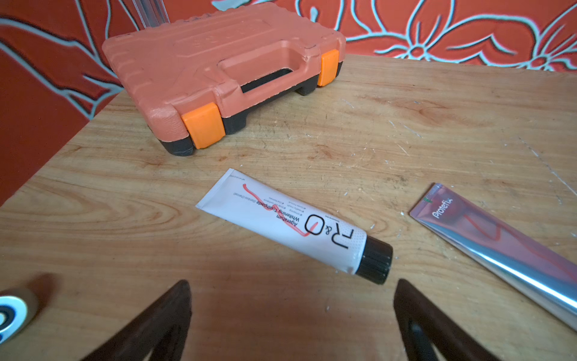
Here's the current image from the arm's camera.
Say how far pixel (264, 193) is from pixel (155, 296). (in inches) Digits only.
4.1
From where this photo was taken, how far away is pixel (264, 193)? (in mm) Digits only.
176
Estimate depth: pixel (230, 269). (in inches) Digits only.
6.1
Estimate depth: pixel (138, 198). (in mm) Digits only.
189
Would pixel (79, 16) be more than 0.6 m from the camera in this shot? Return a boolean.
false
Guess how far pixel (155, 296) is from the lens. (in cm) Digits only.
14.3
